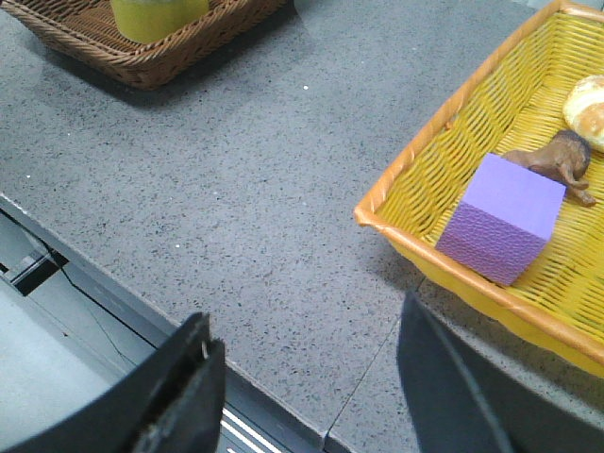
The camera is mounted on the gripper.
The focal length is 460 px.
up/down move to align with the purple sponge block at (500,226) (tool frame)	4.5 cm down
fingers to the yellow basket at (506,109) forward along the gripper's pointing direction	37.0 cm
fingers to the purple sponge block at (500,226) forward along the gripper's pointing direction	19.2 cm
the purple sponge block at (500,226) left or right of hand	Right
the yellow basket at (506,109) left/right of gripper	Right
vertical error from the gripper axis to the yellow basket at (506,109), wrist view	0.8 cm up
